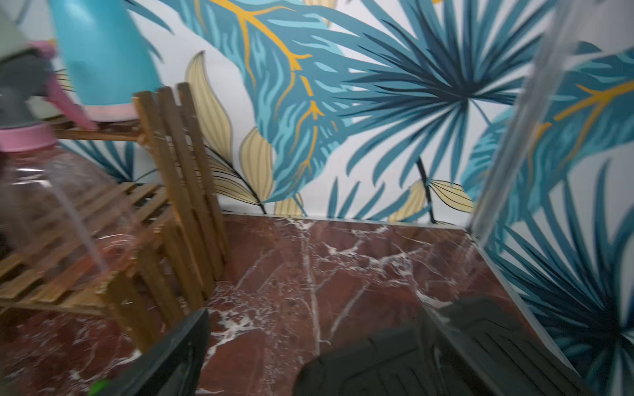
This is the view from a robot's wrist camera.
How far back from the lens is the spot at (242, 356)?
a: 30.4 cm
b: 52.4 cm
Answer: a
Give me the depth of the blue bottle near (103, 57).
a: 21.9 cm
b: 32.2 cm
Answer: a
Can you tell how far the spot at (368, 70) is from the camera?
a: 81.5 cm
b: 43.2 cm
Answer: b
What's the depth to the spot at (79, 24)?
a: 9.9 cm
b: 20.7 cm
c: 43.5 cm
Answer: b
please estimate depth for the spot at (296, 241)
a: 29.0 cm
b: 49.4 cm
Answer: b
